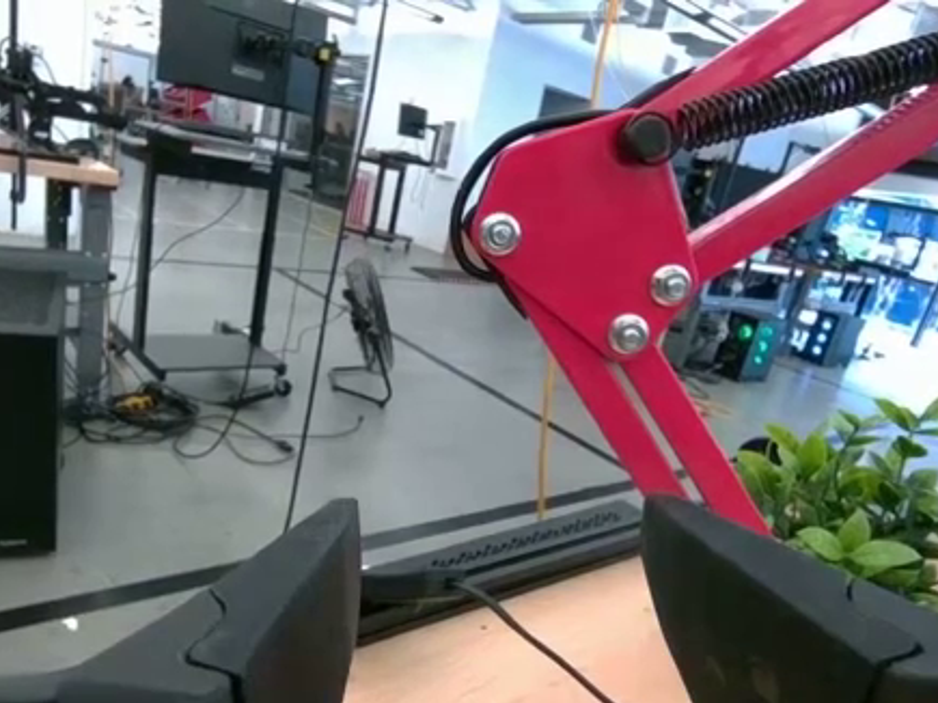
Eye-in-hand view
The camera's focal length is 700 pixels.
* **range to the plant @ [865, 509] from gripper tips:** 34.6 centimetres
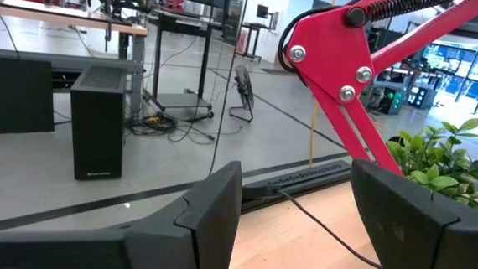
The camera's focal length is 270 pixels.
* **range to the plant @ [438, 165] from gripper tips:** 34.5 centimetres
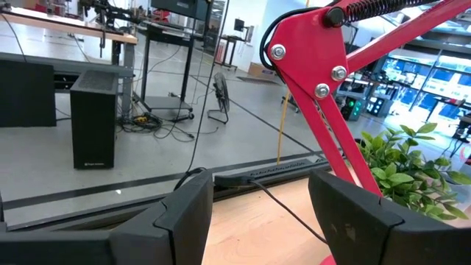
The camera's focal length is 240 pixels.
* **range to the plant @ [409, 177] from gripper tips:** 31.9 centimetres
